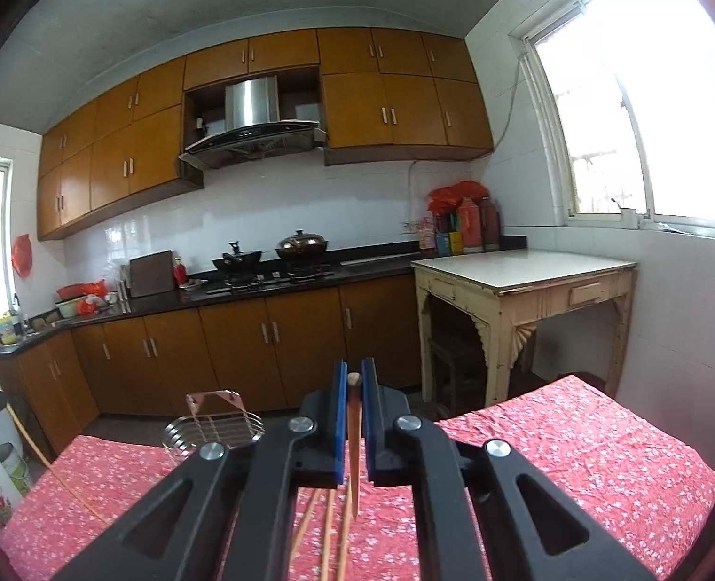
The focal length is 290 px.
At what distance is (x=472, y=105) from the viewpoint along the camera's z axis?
5.094 feet

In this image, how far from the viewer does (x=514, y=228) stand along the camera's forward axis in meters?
1.64

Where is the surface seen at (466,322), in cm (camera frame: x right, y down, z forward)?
(57.0, 16.6, 143.1)

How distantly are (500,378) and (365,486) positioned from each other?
566 mm

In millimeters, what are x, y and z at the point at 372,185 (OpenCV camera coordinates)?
(105, -727, 1911)

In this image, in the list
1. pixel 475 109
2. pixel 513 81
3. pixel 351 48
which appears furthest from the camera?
pixel 475 109

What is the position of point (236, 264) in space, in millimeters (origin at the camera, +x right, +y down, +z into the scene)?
(-661, -146, 1487)

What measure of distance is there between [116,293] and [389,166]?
2.27 m

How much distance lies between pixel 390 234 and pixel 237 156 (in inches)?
46.02

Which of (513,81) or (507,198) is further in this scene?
(507,198)

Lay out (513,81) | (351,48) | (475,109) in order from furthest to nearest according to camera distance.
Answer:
(475,109) → (351,48) → (513,81)

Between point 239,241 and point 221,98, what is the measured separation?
105.6 cm

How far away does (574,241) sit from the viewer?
1.15 metres

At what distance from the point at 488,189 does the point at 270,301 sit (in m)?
1.64

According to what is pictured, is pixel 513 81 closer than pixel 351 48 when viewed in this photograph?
Yes

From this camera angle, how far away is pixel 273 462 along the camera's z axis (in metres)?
0.06

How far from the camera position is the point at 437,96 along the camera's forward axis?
151.1 cm

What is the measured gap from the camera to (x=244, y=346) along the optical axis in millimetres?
1401

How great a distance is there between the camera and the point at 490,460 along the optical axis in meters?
0.06

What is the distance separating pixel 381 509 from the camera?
301 millimetres

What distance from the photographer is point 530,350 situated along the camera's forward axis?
1.60 metres

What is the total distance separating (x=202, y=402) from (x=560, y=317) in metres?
1.68

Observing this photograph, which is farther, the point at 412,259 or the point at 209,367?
the point at 412,259
